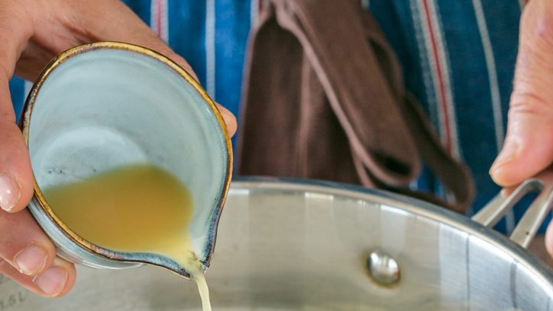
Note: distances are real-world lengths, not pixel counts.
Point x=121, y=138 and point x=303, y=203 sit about 3.6 inches from each other.
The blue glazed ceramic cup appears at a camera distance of 24.8 inches.
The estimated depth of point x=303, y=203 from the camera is 27.5 inches.
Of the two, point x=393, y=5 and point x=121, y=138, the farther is point x=393, y=5.
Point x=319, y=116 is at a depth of 31.6 inches.
